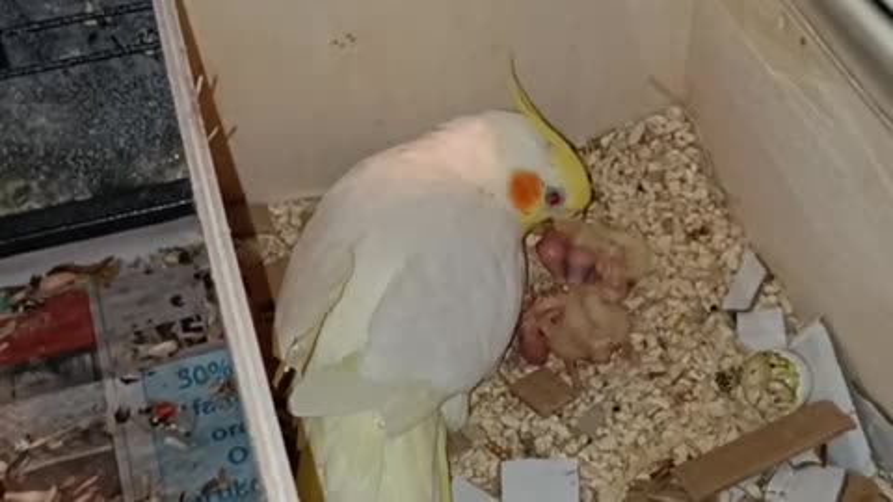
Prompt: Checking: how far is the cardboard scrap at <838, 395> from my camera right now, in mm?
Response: 797

